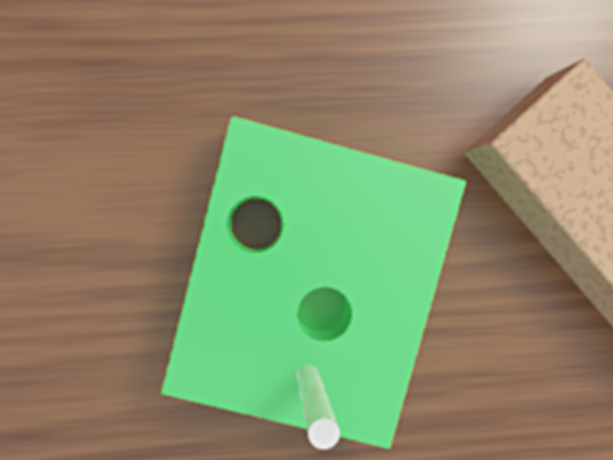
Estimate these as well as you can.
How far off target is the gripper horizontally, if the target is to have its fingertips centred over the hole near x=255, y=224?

Approx. 4.4 centimetres.

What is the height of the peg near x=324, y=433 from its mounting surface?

Approx. 6.3 centimetres.

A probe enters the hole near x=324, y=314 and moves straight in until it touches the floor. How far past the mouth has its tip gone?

Approx. 2.3 centimetres.

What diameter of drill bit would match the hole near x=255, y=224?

Approx. 2.3 centimetres.

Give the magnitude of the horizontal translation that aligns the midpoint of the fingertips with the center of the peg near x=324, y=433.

Approx. 2.3 centimetres.

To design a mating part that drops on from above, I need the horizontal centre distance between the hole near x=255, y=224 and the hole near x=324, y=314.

Approx. 4.6 centimetres.

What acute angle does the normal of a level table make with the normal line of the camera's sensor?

Approx. 4 deg.

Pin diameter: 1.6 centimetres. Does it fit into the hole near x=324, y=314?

Yes.

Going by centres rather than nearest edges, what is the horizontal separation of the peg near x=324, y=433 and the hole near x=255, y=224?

Approx. 6.6 centimetres.

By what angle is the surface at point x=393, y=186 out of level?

Approx. 0 deg.

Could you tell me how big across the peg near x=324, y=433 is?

Approx. 0.9 centimetres.

